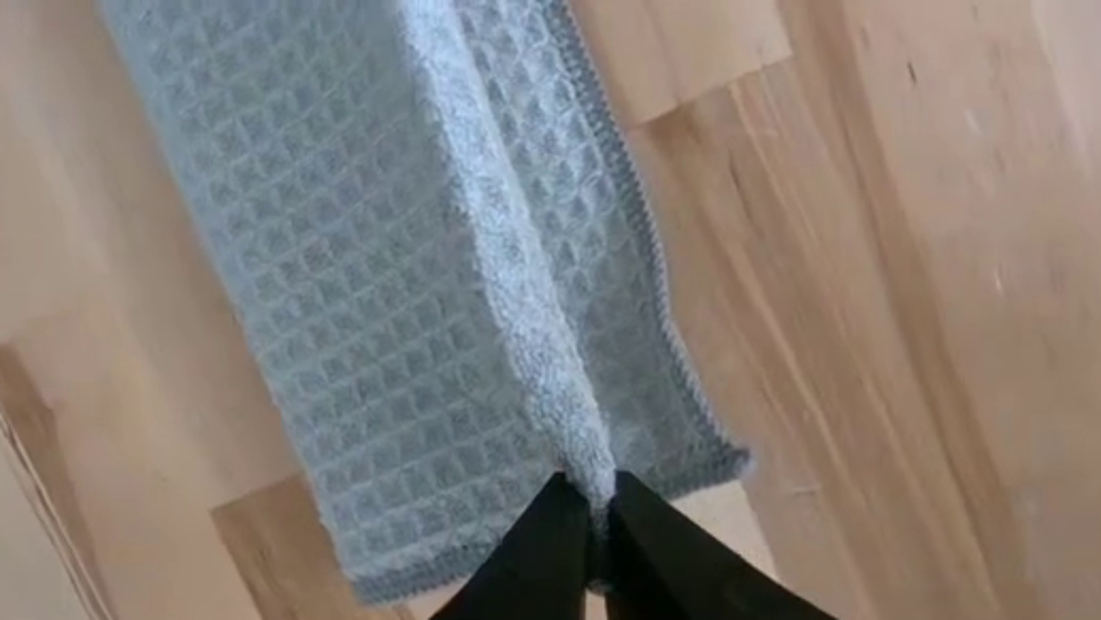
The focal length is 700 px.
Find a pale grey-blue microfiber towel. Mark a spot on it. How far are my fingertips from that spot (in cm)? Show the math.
Where the fingertips would meet: at (599, 504), depth ≈ 10.9 cm
Pale grey-blue microfiber towel: at (395, 145), depth ≈ 14.5 cm
Forward = object depth − fingertip depth = 14.5 − 10.9 = 3.6 cm
Right of the fingertips ≈ -3.9 cm
Down from the fingertips ≈ -6.9 cm
Distance = √(forward² + right² + down²) = √(3.6² + (-3.9)² + (-6.9)²) = 8.7 cm
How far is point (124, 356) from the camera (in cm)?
17.8
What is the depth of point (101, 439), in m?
0.184
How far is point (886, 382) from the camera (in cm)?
15.3
